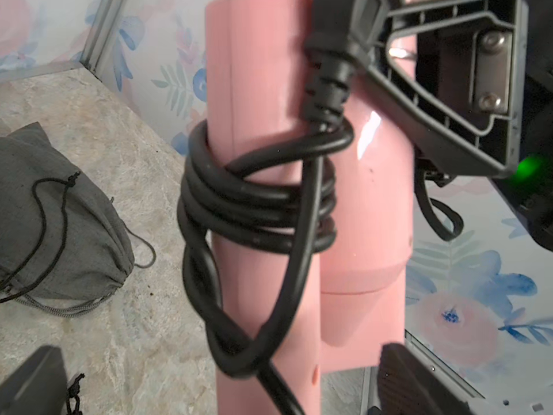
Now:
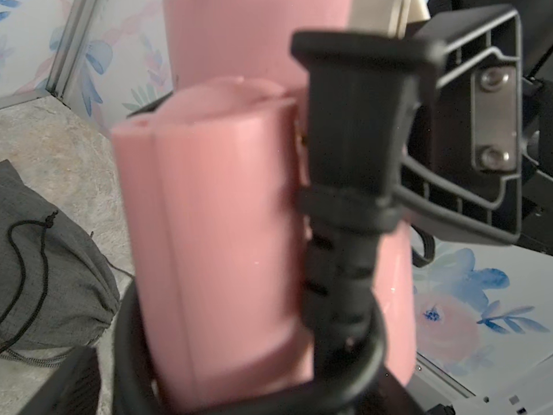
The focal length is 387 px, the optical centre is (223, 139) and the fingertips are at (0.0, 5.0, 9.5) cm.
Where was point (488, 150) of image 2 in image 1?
[484, 96]
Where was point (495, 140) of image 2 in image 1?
[490, 89]
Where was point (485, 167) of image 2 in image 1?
[481, 109]
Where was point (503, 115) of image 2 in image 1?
[499, 71]
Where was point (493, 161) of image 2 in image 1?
[487, 104]
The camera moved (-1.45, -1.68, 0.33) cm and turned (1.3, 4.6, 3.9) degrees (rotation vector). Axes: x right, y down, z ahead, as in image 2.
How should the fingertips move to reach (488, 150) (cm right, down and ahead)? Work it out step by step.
In image 1: (484, 96)
Lens distortion: small
With the camera's turn undone = (484, 96) rotated by (-1.3, -4.6, -3.9) degrees = (437, 91)
Disparity in y = 91 − 150 = -59 px
Pixels from centre = 91 − 139 = -48 px
Depth = (focal length × move down − pixels from centre × move ahead) ÷ disparity = (387 × (-1.68) − (-48) × 0.33) ÷ (-59) = (-650.16 − (-15.84)) ÷ (-59) = -634.32 ÷ (-59) = 10.8 cm
Right of the camera = (x − centre x) × depth ÷ focal length = (488 − 223) × 10.8 ÷ 387 = 7.4 cm
Down from the camera = (y − centre y) × depth ÷ focal length = (150 − 139) × 10.8 ÷ 387 = 0.3 cm
From the fingertips = (right, down, depth) − fingertips = (7.4, 0.3, 10.8) − (0.0, 5.0, 9.5) = (7.4, -4.7, 1.3) cm
Between the fingers? no
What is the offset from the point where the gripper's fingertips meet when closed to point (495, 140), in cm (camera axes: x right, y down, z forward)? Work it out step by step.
In image 1: (490, 89)
Lens distortion: small
With the camera's turn undone = (490, 89) rotated by (-1.3, -4.6, -3.9) degrees = (442, 84)
Disparity in y = 84 − 140 = -56 px
Pixels from centre = 84 − 139 = -55 px
Depth = (focal length × move down − pixels from centre × move ahead) ÷ disparity = (387 × (-1.68) − (-55) × 0.33) ÷ (-56) = (-650.16 − (-18.15)) ÷ (-56) = -632.01 ÷ (-56) = 11.3 cm
Right of the camera = (x − centre x) × depth ÷ focal length = (495 − 223) × 11.3 ÷ 387 = 7.9 cm
Down from the camera = (y − centre y) × depth ÷ focal length = (140 − 139) × 11.3 ÷ 387 = 0.0 cm
From the fingertips = (right, down, depth) − fingertips = (7.9, 0.0, 11.3) − (0.0, 5.0, 9.5) = (7.9, -5.0, 1.8) cm
Between the fingers? no
